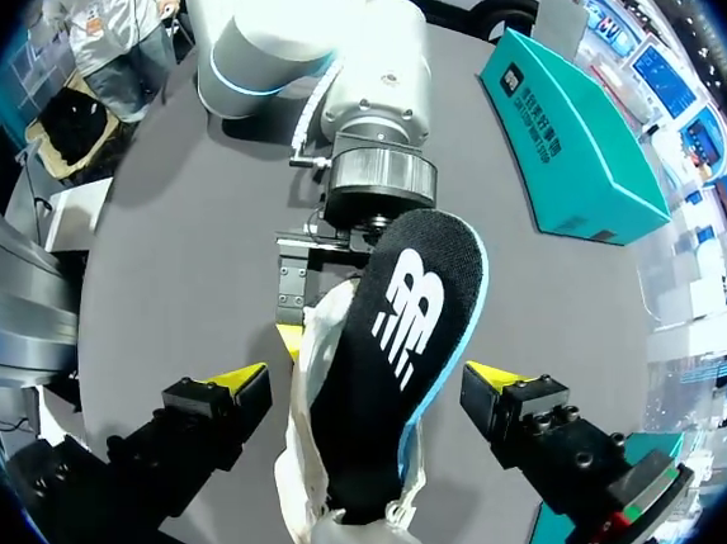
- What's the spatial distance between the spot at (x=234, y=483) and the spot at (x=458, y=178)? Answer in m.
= 0.438
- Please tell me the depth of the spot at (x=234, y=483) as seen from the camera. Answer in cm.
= 18.2
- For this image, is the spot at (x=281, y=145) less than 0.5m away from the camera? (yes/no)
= Yes.
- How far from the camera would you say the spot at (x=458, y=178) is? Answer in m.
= 0.317
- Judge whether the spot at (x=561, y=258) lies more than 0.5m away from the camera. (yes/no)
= No.
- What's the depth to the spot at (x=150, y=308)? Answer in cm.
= 21.8
